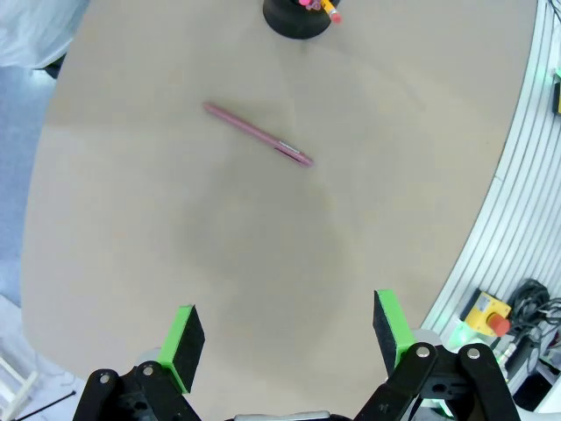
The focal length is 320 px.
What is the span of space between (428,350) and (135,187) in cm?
36.4

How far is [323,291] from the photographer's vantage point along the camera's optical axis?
0.402 meters

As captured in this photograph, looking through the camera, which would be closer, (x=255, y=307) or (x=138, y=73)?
(x=138, y=73)

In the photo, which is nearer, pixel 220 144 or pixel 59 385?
pixel 220 144

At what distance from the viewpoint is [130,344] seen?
0.414m

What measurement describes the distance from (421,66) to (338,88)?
0.373 feet

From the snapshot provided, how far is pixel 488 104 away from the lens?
0.351 m

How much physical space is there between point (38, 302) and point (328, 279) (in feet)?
1.508

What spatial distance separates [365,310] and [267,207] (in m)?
0.194

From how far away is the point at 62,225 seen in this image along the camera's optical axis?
1.213 ft

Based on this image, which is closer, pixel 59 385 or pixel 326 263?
pixel 326 263

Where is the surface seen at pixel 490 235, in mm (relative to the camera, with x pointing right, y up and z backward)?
(414, -39, -538)

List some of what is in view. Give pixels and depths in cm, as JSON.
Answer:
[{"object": "holder", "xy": [297, 16], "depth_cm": 26.1}, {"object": "reddish-brown pen", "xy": [259, 133], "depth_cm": 35.0}]

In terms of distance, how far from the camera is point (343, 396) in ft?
1.463

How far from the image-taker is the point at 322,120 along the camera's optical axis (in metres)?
0.353

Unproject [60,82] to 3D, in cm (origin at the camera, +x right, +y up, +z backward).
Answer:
(-29.4, 17.8, -32.4)

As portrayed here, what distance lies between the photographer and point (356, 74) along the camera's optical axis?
342 millimetres

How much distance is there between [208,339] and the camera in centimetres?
41.4
